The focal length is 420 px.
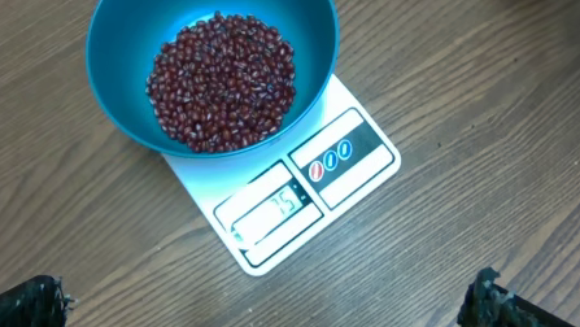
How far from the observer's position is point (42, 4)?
0.401 m

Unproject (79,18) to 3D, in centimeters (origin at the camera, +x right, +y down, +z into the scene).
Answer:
(-20.6, -14.1, 39.6)

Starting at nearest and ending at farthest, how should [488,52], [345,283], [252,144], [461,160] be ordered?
[252,144] < [345,283] < [461,160] < [488,52]

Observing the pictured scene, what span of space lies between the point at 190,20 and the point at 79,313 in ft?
0.828

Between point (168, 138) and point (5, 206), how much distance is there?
6.58 inches

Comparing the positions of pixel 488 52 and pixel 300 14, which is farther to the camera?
pixel 488 52

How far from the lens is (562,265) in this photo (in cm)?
33.3

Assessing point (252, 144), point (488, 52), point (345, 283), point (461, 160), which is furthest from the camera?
point (488, 52)

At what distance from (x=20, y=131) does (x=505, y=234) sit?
16.63 inches

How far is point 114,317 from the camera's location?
326 millimetres

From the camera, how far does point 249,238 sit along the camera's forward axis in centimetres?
32.3

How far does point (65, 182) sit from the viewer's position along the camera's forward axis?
1.162ft

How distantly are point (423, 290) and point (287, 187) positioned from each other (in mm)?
130

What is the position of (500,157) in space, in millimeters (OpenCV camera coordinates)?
(173, -5, 355)

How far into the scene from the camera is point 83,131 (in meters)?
0.366

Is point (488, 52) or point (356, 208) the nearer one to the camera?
point (356, 208)

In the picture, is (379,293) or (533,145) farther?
(533,145)

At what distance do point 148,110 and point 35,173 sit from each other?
0.425 feet

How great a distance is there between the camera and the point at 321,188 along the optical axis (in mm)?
333

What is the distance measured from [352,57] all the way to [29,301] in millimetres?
340

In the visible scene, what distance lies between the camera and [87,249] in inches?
13.36

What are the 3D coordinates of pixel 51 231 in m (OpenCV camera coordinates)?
(-0.200, 0.057, 0.343)

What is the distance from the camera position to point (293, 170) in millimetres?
333
